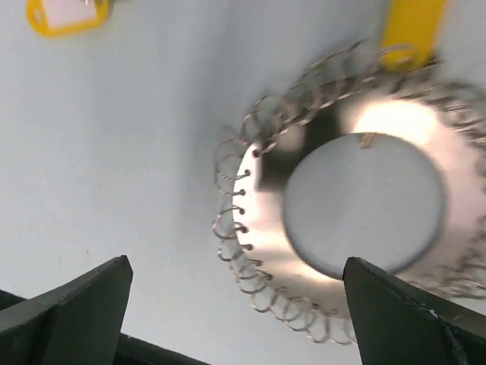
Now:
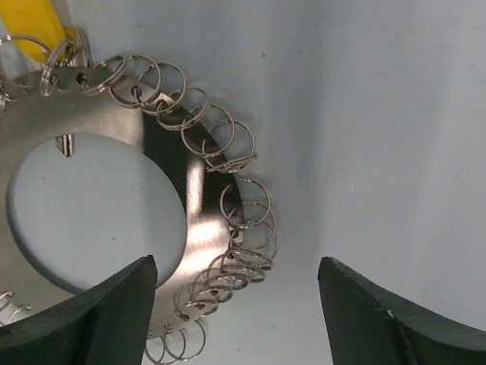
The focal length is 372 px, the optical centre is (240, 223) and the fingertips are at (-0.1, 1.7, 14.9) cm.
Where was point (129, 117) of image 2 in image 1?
[441, 133]
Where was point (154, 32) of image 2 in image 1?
out of view
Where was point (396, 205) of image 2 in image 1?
out of view
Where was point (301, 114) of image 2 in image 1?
out of view
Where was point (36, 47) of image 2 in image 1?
[400, 57]
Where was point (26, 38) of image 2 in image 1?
[407, 49]
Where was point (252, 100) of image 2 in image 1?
out of view
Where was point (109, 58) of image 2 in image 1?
[449, 81]
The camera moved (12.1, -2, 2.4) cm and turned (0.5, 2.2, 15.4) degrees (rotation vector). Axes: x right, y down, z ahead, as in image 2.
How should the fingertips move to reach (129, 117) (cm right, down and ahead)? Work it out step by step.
Same point in image 1: (441, 133)
Lens distortion: small
Without the rotation = (441, 133) rotated by (-0.5, -2.2, -15.4) degrees = (393, 91)
Disparity in x = 393 − 129 = 264 px
Pixels from centre = 393 − 240 = 153 px
Depth = (focal length × move right − pixels from centre × move ahead) / disparity = (372 × 12.1 − 153 × 2.4) / 264 = (4501.2 − 367.2) / 264 = 4134 / 264 = 15.7 cm
Right of the camera = (x − centre x) × depth / focal length = (129 − 240) × 15.7 / 372 = -4.7 cm
Down from the camera = (y − centre y) × depth / focal length = (117 − 223) × 15.7 / 372 = -4.5 cm
From the fingertips = (right, down, depth) − fingertips = (-4.7, -4.5, 15.7) − (-0.1, 1.7, 14.9) = (-4.6, -6.2, 0.8) cm
Between the fingers? no
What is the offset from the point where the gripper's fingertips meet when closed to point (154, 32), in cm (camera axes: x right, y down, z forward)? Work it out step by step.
Same point in image 1: out of view, so can't triangulate
Depth ≈ 14.5 cm
Right of the camera = (x − centre x) × depth / focal length = (154 − 240) × 14.5 / 372 = -3.4 cm
Down from the camera = (y − centre y) × depth / focal length = (32 − 223) × 14.5 / 372 = -7.4 cm
From the fingertips = (right, down, depth) − fingertips = (-3.4, -7.4, 14.5) − (-0.1, 1.7, 14.9) = (-3.3, -9.1, -0.4) cm
Between the fingers? no
